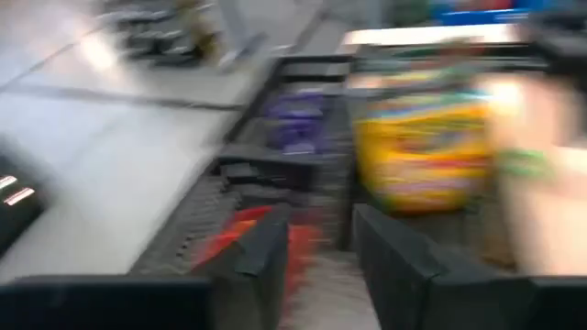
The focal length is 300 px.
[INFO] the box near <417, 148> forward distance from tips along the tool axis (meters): 0.086
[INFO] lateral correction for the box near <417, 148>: right
